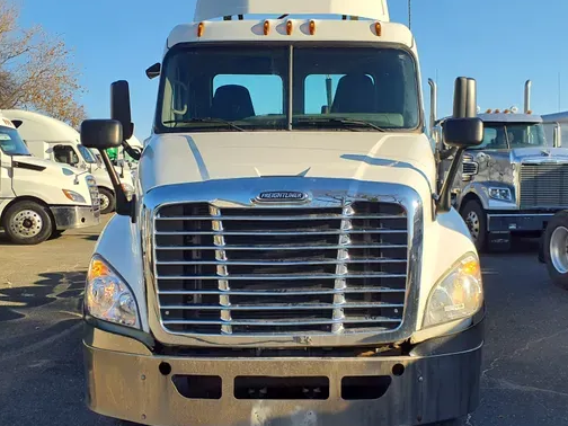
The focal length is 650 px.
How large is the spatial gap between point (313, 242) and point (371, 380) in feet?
2.51

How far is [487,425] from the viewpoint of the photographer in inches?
162

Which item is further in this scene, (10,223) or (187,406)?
(10,223)

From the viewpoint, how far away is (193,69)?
497 cm

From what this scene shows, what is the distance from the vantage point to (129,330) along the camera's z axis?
3.50m

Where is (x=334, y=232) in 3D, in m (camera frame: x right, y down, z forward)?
(0.26, 0.10, 3.40)

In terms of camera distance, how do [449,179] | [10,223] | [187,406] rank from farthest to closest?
[10,223]
[449,179]
[187,406]

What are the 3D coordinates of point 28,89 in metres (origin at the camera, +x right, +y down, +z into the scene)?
(-12.22, -5.93, 31.99)

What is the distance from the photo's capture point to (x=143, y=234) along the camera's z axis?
3.47 meters

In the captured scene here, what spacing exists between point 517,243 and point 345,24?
924cm

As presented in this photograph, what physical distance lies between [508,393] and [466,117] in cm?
201

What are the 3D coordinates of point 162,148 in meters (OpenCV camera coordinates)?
(-0.79, -0.42, 4.30)

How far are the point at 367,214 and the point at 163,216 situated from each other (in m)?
1.06

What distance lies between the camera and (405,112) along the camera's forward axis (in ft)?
15.8

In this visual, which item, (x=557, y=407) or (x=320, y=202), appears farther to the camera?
(x=557, y=407)

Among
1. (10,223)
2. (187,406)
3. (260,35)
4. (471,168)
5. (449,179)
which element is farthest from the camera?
(10,223)

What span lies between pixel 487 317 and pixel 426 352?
364cm

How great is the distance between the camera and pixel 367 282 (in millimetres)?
3465

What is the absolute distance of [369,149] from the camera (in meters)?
4.15

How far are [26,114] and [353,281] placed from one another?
17094 mm

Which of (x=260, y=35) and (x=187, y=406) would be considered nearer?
(x=187, y=406)

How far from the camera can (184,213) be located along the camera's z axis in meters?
3.45

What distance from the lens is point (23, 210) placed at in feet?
43.9
